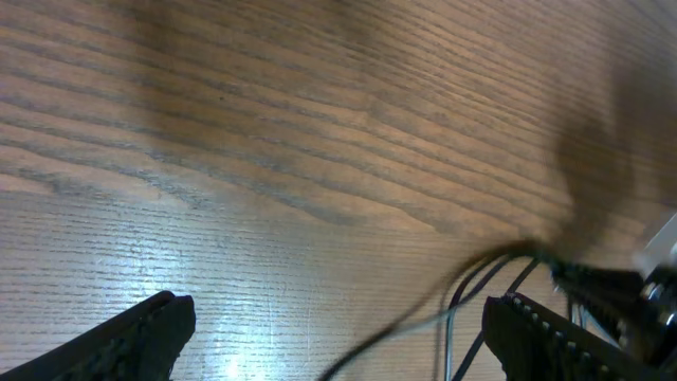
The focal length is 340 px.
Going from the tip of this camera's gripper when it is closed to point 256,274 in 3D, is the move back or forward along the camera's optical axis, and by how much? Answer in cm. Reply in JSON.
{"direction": "forward", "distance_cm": 10.8}

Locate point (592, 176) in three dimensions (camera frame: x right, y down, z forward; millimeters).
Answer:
(215, -12, 290)

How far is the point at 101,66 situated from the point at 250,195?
9.2 cm

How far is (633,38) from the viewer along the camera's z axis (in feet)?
0.898

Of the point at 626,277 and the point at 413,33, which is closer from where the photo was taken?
the point at 413,33

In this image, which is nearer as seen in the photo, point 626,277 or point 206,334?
point 206,334

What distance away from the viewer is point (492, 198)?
255mm

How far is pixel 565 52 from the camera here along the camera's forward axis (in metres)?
0.252

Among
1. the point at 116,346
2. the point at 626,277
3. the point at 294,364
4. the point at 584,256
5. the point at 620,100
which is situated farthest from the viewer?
the point at 584,256

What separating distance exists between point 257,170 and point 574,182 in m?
0.258

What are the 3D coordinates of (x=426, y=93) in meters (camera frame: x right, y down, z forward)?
(0.054, -0.062, 0.218)

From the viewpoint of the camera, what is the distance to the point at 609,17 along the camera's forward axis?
0.261 metres

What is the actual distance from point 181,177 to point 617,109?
1.105 feet

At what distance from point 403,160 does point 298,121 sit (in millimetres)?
73

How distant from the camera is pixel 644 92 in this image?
0.292 meters

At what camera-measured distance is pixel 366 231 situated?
0.223m

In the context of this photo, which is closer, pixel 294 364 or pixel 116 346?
pixel 116 346

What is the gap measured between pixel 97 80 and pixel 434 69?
183mm

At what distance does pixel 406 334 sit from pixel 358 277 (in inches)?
2.61

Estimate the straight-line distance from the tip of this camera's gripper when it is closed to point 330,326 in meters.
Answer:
0.145

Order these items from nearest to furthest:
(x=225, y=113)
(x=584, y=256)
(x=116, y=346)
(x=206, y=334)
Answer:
(x=116, y=346) < (x=225, y=113) < (x=206, y=334) < (x=584, y=256)

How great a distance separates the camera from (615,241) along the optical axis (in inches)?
12.58

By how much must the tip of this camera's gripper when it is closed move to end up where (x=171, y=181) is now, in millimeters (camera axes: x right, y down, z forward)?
(-86, -38, 81)

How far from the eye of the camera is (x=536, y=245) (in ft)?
0.927

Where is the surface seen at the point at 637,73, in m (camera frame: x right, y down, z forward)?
(0.247, -0.098, 0.284)

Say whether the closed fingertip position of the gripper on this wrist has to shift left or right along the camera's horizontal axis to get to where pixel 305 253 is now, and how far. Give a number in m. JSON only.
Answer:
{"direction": "left", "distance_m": 0.021}

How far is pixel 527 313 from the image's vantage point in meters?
0.081
